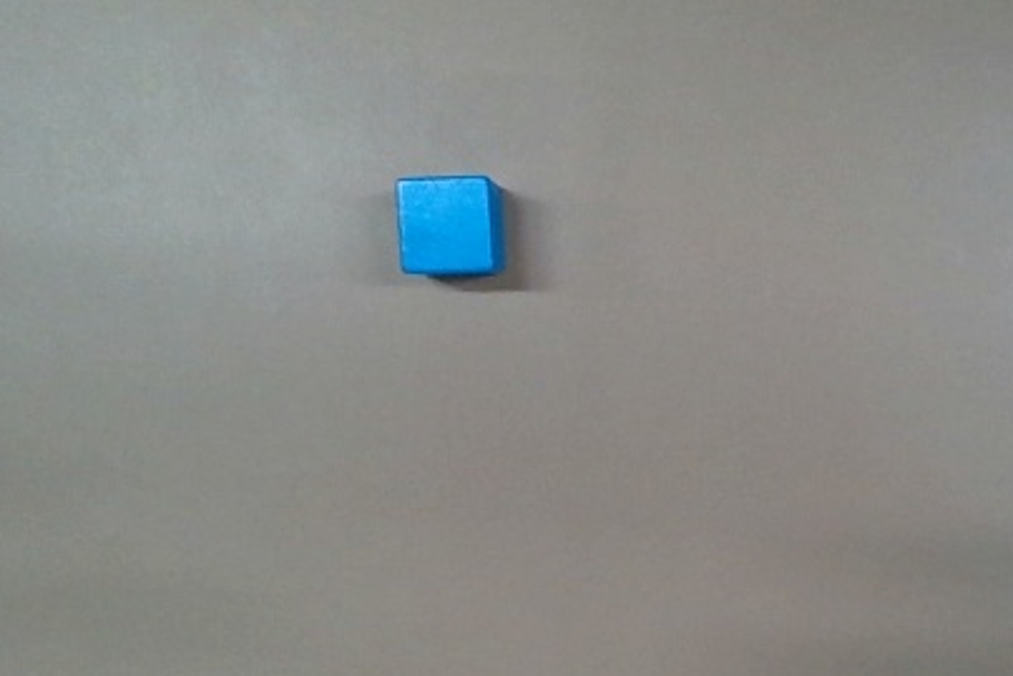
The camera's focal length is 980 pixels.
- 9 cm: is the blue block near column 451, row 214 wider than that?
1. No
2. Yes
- 1. No
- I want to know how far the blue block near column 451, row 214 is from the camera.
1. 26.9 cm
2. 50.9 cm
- 2. 50.9 cm
